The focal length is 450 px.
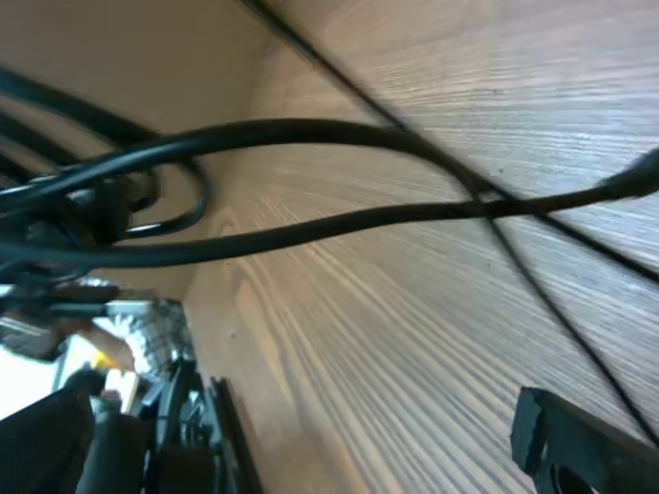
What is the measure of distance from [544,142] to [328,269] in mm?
210

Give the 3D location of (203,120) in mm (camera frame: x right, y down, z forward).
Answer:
(-237, -239, 828)

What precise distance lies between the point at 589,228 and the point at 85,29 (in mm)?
832

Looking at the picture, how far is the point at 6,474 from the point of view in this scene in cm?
6.6

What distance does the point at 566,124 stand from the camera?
21.5cm

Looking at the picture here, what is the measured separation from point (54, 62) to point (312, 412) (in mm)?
737

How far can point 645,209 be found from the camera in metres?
0.174

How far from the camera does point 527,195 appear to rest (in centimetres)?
22.4

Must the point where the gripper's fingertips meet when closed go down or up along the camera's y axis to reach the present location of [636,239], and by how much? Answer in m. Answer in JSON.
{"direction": "up", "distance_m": 0.038}

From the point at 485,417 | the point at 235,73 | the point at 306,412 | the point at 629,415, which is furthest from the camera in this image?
the point at 235,73

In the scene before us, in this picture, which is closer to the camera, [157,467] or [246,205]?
[157,467]

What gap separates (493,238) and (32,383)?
8.921 ft

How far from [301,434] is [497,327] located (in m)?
0.208

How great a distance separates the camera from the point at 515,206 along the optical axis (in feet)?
0.752

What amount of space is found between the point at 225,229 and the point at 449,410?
578 millimetres

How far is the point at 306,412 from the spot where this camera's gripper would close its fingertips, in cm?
28.4

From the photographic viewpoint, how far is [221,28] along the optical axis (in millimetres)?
798

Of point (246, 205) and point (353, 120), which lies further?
point (246, 205)

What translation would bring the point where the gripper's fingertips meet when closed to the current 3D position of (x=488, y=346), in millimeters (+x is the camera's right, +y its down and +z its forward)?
(82, 14, 128)

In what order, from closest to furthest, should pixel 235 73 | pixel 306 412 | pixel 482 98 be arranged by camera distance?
pixel 482 98
pixel 306 412
pixel 235 73

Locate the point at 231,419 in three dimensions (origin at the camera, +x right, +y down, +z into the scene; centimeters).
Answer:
(-10.8, 18.9, 48.4)

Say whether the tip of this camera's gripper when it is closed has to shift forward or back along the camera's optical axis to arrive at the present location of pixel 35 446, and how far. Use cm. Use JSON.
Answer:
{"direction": "back", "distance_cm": 2.2}

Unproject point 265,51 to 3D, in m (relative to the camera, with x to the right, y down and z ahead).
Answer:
(-0.118, -0.361, 0.813)

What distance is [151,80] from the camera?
781mm

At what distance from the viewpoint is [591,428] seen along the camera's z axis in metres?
0.076

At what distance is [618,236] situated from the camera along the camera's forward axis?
181mm
